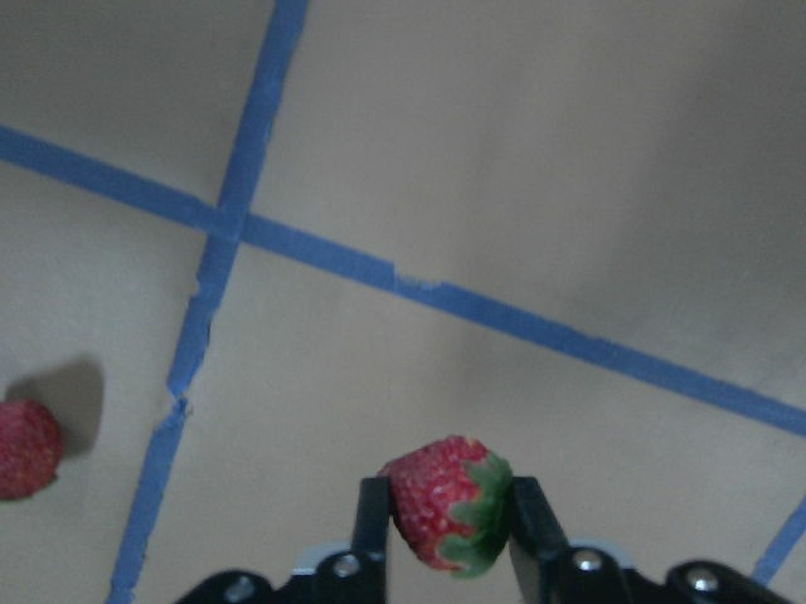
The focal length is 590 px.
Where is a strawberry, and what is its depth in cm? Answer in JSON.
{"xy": [448, 485], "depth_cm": 13.5}
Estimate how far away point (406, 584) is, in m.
0.231
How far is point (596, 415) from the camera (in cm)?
21.2
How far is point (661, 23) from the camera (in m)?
0.172
